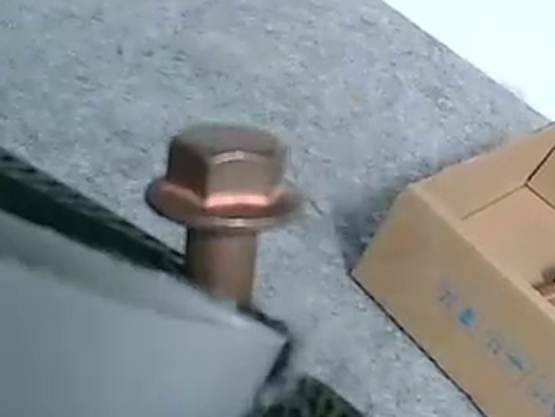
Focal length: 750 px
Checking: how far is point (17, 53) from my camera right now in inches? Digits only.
13.1

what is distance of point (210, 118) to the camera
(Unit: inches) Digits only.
13.7

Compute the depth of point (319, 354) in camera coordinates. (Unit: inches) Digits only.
10.5

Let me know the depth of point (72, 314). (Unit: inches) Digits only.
2.4

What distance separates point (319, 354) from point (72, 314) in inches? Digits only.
8.3

